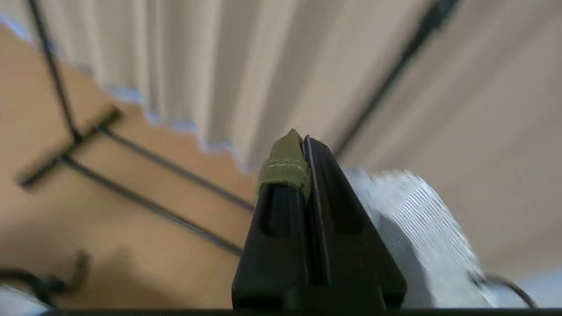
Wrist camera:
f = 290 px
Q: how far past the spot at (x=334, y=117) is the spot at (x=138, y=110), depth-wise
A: 6.5 in.
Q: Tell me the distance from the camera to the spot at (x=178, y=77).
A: 36.0 in.
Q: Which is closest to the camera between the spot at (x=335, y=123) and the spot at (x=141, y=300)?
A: The spot at (x=141, y=300).
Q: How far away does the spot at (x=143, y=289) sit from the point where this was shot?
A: 28.3 in.
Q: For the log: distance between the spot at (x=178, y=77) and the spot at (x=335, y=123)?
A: 20.2 in.
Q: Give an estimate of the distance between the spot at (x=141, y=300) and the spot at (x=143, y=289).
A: 1.0 in.
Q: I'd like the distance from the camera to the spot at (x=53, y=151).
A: 33.1 in.
